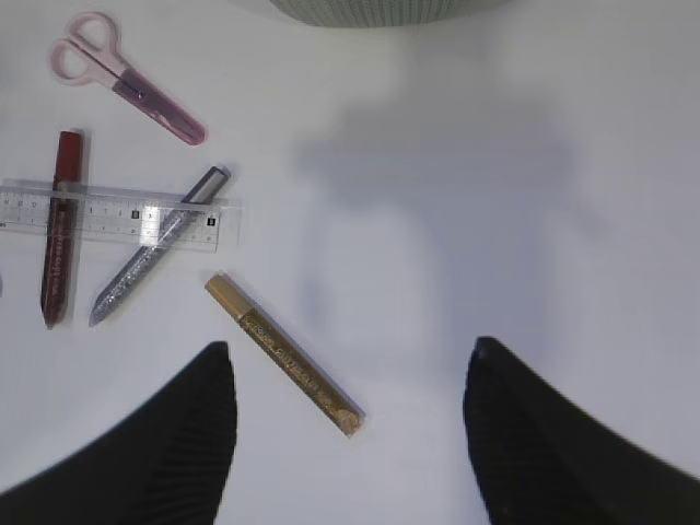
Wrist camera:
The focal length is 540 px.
The depth of the spot at (490, 493) is 10 centimetres.
The estimated depth of the spot at (586, 334) from the camera is 32 centimetres.
In this image, the depth of the spot at (632, 247) is roughly 32 centimetres.
distance from the spot at (230, 90) to the spot at (494, 233) is roughly 19 centimetres
Going straight from the spot at (490, 493) to the spot at (377, 90) covers 28 centimetres.
The distance between the lens and the spot at (26, 382) is 36 centimetres.
The camera is separated from the spot at (377, 90) by 34 centimetres.
